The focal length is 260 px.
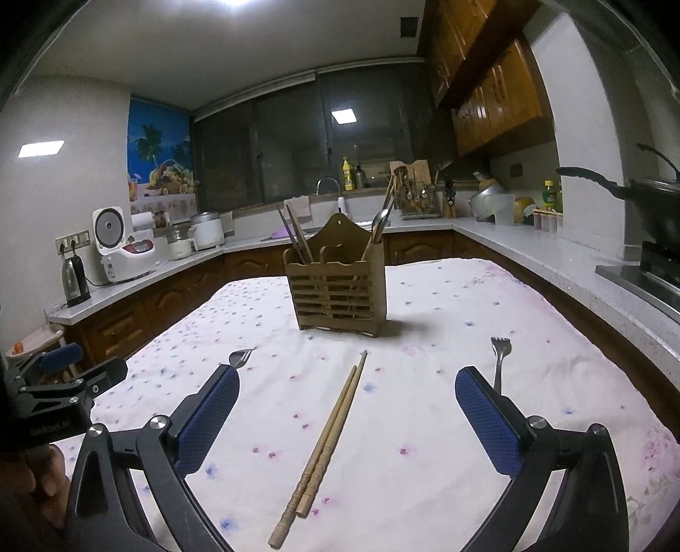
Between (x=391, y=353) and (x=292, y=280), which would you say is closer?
(x=391, y=353)

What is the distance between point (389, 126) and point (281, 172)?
977 millimetres

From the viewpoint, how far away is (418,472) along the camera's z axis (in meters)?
0.163

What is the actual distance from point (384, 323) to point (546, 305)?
1.016 ft

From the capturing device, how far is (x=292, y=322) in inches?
18.41

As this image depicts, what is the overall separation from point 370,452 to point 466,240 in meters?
1.088

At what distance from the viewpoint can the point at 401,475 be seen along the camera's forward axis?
0.538 ft

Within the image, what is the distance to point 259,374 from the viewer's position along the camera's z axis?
0.322 metres

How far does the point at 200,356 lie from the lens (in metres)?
0.371

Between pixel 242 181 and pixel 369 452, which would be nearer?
pixel 369 452

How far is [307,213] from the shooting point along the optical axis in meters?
1.930

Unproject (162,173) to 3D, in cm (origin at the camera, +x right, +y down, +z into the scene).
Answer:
(-155.6, -100.5, 165.7)

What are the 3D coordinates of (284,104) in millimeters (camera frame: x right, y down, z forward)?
(-532, -1662, 1838)

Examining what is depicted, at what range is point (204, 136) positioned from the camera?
1.998 m

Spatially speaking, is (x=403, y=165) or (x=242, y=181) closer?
(x=403, y=165)

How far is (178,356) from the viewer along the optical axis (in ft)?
1.237

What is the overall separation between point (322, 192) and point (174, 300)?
4.312 ft
